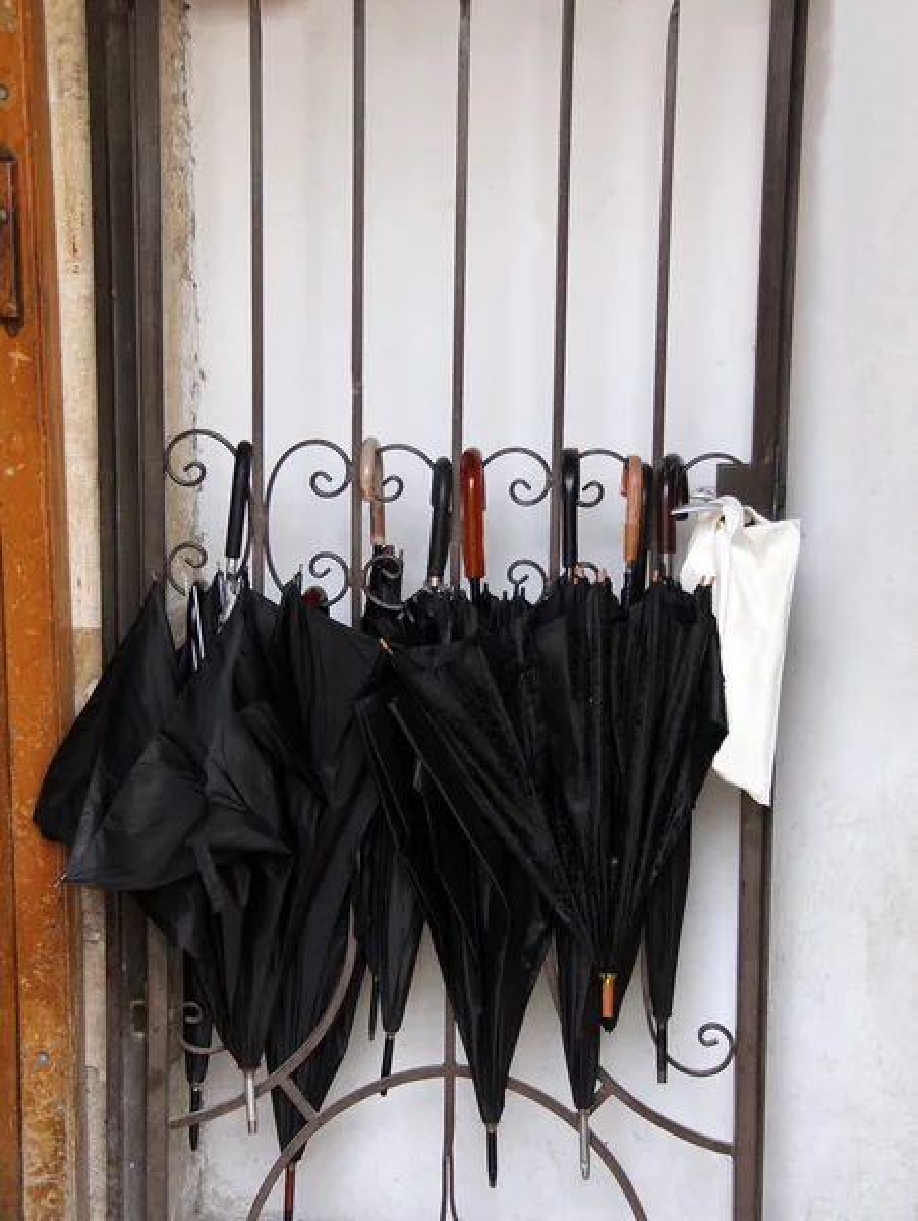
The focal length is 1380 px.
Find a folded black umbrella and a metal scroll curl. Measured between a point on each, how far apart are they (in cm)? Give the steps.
Folded black umbrella: pixel (463, 892), depth ~ 163.8 cm
Metal scroll curl: pixel (324, 493), depth ~ 175.5 cm
Difference across the image ~ 51.4 cm
Depth difference = 175.5 - 163.8 = 11.7 cm
Total distance = sqrt(difference across the image**2 + depth difference**2) = sqrt(51.4**2 + 11.7**2) = 52.7 cm
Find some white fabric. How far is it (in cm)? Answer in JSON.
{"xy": [748, 627], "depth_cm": 163.1}
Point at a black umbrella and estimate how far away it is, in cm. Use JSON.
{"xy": [579, 792], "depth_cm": 161.6}
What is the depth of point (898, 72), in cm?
163.8
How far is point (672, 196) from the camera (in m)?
1.746
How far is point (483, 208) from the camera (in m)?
1.782
